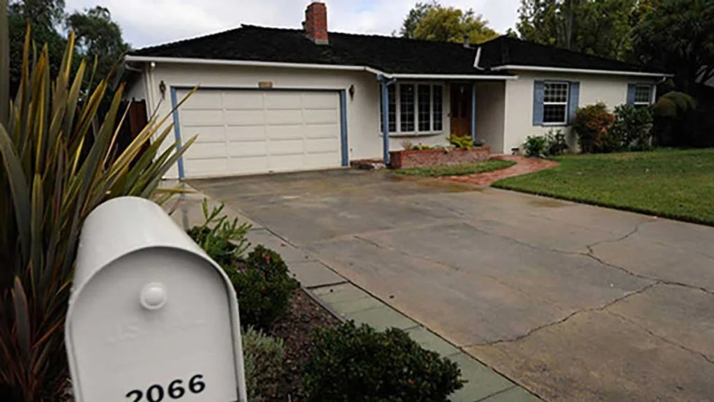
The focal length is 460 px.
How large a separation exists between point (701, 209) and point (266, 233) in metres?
5.96

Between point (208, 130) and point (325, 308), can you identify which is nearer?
point (325, 308)

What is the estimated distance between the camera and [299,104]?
1234 cm

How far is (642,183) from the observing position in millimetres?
8648

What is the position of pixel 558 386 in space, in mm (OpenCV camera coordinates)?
(1050, 966, 2371)

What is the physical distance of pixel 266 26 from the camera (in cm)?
1441

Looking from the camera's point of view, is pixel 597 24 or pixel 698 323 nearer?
pixel 698 323

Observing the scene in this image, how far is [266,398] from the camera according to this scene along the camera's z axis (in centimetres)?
204

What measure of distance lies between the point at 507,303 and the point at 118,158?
280 cm

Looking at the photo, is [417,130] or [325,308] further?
[417,130]

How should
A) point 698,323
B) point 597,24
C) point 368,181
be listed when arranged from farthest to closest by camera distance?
point 597,24 > point 368,181 > point 698,323

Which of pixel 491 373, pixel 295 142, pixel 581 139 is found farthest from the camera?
pixel 581 139

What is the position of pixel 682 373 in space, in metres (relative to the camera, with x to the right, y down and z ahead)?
(1.79, 0.95, 2.51)

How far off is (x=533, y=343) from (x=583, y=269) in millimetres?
1718

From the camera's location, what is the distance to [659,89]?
18234mm

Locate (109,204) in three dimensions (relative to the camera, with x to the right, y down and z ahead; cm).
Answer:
(-80, 1, 147)

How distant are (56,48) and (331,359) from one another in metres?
21.6

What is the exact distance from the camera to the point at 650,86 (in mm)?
17375

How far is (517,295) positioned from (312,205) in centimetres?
445

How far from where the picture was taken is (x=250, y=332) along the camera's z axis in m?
2.38

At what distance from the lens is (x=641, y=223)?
5891 millimetres

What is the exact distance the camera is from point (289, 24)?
25547mm

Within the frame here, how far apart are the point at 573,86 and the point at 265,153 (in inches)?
423
